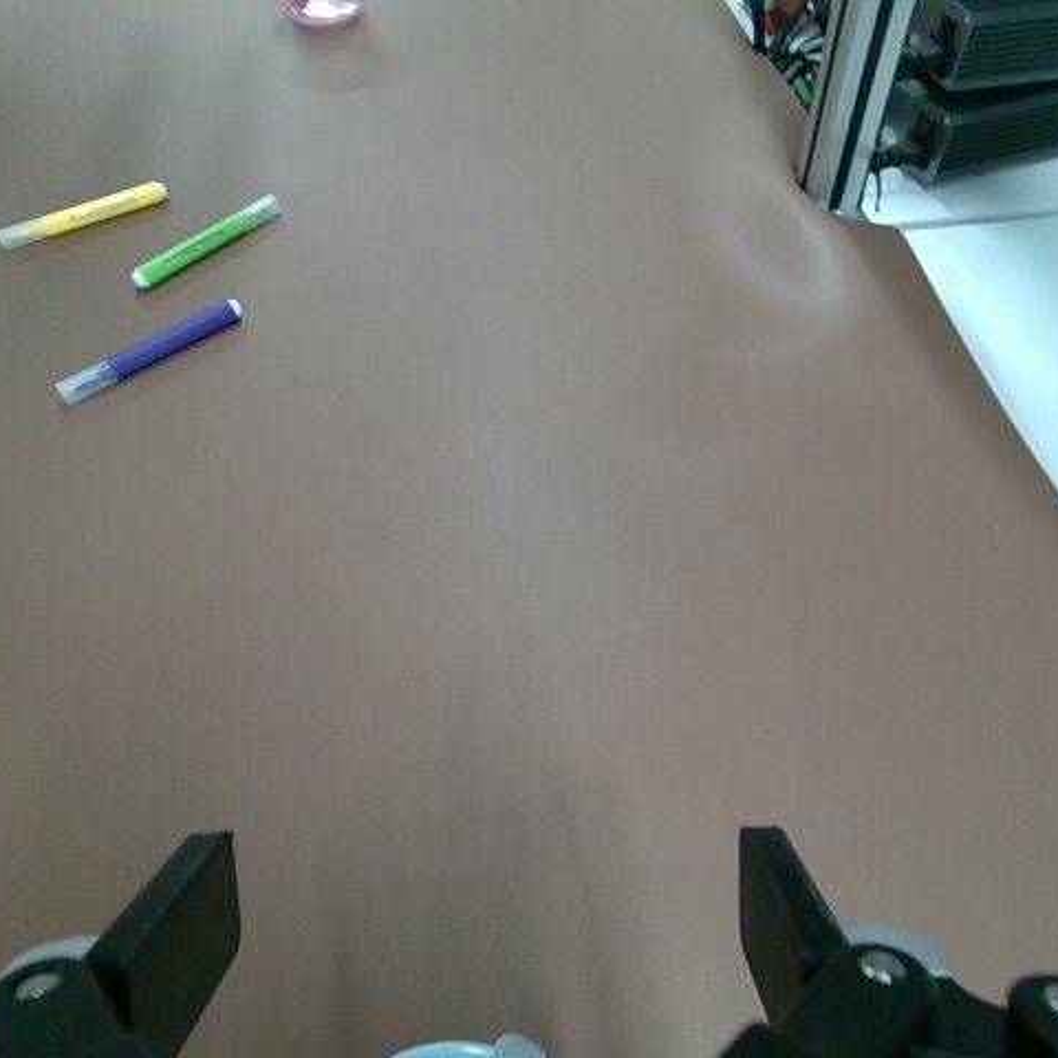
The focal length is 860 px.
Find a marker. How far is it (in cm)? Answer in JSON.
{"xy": [223, 314], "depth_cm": 59.4}
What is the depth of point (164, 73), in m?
0.847
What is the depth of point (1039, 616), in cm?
43.8
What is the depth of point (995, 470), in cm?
49.9
